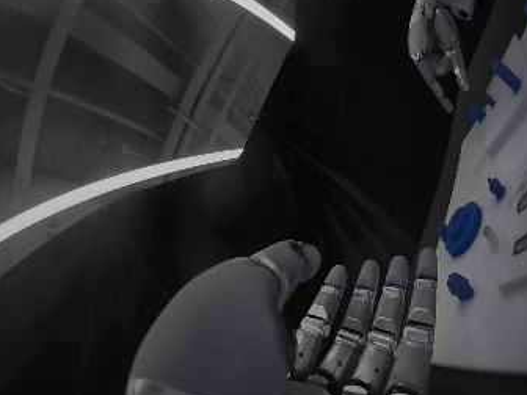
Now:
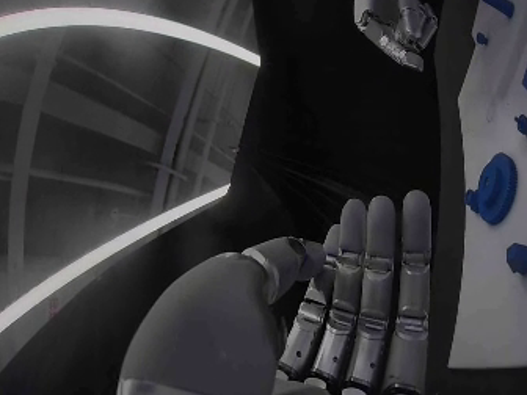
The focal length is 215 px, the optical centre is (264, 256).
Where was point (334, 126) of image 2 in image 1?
[354, 123]
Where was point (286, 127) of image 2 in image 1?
[307, 110]
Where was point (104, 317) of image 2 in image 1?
[106, 246]
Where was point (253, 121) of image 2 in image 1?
[276, 94]
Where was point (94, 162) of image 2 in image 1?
[114, 94]
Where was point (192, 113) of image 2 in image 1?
[217, 69]
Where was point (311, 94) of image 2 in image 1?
[337, 86]
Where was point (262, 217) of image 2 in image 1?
[269, 189]
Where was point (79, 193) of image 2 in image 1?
[93, 122]
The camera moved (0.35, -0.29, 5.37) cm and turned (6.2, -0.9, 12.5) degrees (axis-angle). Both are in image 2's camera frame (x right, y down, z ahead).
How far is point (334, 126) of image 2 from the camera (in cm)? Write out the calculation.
Match in image 1: (354, 123)
Lens distortion: too large to triangulate
Depth by eye ≈ 130.0 cm
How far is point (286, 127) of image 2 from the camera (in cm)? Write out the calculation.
Match in image 1: (307, 110)
Lens distortion: too large to triangulate
Depth by eye ≈ 143.0 cm
